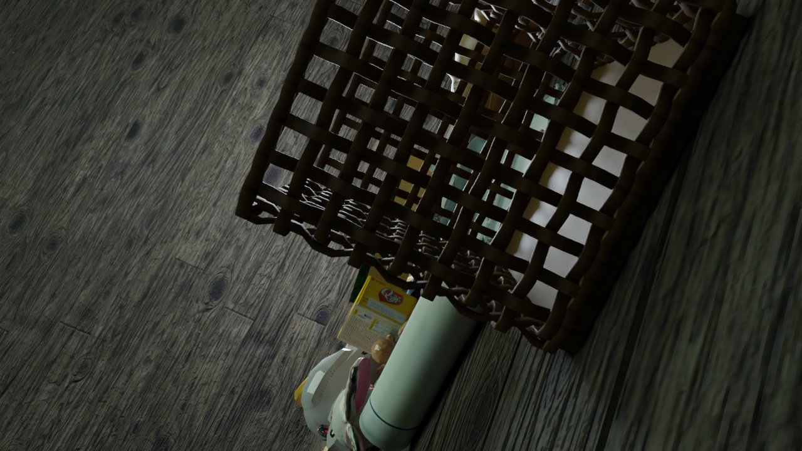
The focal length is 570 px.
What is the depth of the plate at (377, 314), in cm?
112.1
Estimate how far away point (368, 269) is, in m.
0.95
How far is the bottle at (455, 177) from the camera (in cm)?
100.6
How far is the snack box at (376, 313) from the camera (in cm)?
86.9
